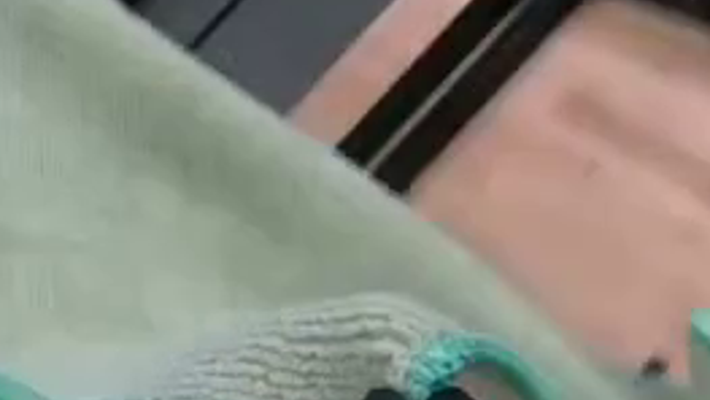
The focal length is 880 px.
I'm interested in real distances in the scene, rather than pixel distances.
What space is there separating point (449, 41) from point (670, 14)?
0.528ft

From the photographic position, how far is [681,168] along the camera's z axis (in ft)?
1.680

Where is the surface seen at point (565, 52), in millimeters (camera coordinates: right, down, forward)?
(146, -101, 626)

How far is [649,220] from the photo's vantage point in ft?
1.658

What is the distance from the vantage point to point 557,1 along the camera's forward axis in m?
0.651

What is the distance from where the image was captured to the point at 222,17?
106.57 inches

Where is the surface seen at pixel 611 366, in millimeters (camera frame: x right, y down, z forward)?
(137, 89, 464)

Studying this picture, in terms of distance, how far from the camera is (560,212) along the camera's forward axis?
1.788 feet

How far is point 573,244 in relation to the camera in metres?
0.526

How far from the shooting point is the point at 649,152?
53.3 centimetres

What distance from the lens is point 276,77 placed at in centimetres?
233.5

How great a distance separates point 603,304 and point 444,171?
176 millimetres

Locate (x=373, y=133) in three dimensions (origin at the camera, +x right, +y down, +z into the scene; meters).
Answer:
(0.014, -0.049, 0.681)

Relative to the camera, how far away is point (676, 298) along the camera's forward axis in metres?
0.465
